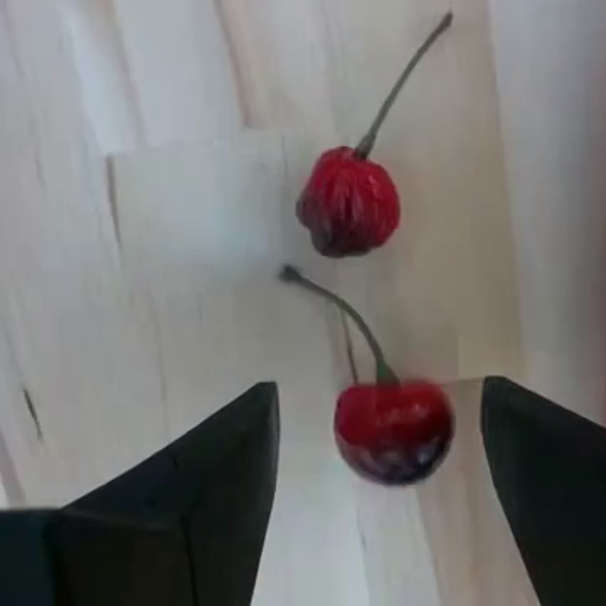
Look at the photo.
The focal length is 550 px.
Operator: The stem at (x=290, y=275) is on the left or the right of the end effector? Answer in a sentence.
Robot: With the gripper as reference, the stem at (x=290, y=275) sits to the left.
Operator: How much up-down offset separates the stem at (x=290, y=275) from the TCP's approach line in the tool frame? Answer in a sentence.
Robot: In the wrist camera image, the vertical offset of the stem at (x=290, y=275) from the gripper's pointing line is 2.1 centimetres up.
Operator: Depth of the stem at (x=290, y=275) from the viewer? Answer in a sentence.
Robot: Measured from the camera, the stem at (x=290, y=275) is 12.1 centimetres away.
